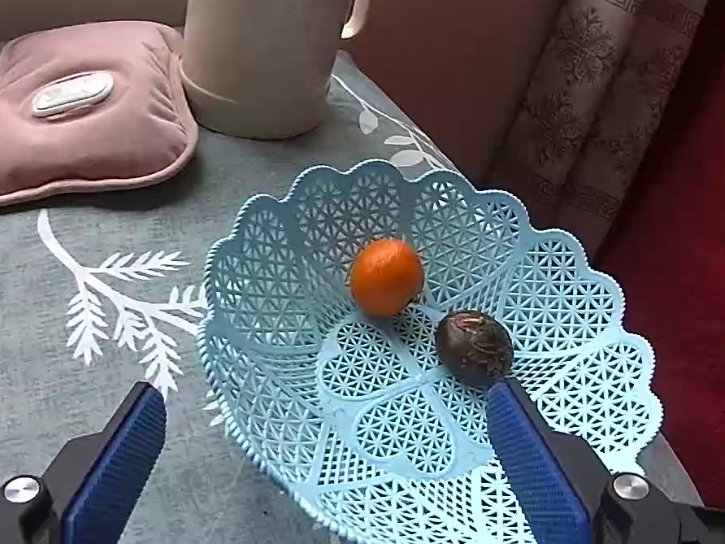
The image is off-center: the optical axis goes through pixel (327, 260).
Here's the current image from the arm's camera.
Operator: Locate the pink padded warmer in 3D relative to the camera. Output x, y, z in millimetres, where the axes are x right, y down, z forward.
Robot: [-114, -72, 286]
